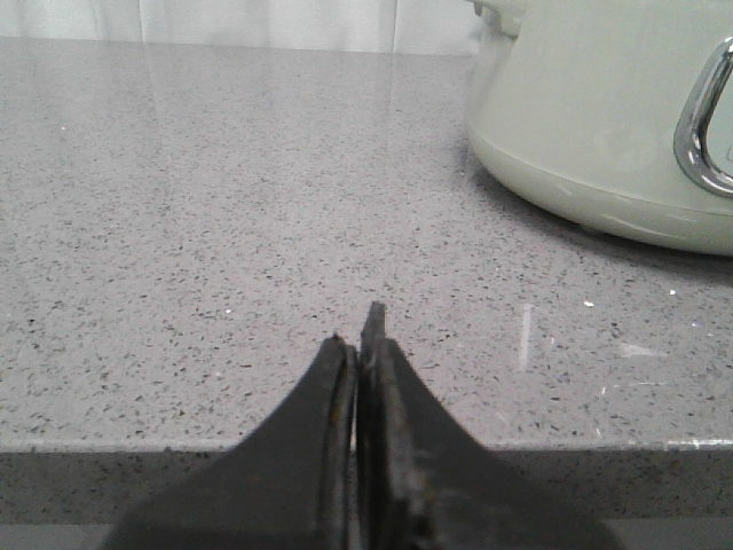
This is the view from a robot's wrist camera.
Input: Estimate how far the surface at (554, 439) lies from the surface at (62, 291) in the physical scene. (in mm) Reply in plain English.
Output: The surface at (62, 291) and the surface at (554, 439) sit about 208 millimeters from each other.
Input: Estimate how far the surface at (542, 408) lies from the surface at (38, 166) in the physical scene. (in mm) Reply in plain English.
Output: The surface at (38, 166) and the surface at (542, 408) sit about 340 millimeters from each other.
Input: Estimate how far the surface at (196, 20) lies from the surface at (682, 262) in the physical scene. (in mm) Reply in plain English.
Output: The surface at (682, 262) and the surface at (196, 20) sit about 646 millimeters from each other.
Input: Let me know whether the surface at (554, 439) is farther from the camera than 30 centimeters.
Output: Nope
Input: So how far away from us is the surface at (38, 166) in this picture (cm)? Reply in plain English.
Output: The surface at (38, 166) sits 36.6 centimeters from the camera.
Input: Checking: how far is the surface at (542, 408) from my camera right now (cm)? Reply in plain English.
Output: Seen from the camera, the surface at (542, 408) lies at a depth of 19.7 centimeters.
